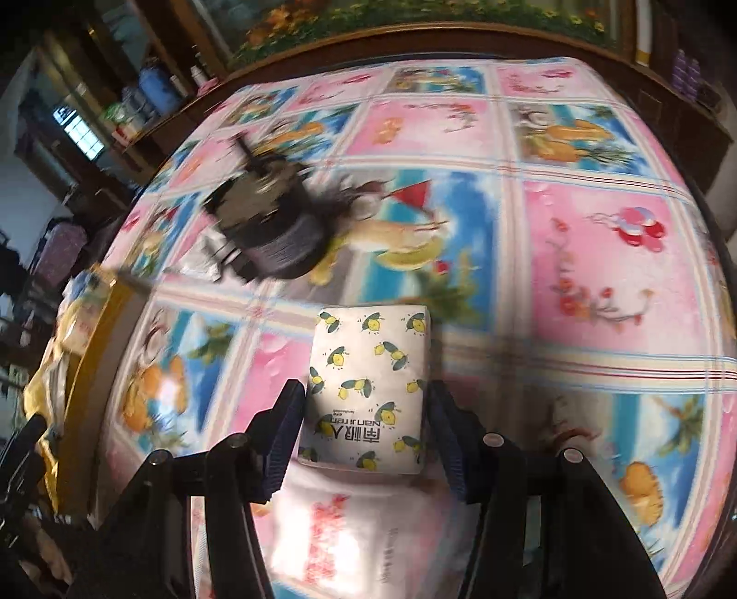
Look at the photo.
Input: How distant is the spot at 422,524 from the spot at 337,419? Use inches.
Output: About 2.6 in.
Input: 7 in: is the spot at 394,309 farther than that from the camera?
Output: No.
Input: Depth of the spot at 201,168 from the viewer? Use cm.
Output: About 31.7 cm.
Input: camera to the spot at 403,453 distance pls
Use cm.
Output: About 10.3 cm.
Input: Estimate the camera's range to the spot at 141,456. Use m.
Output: About 0.152 m.
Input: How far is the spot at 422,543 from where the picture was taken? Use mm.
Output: About 98 mm.
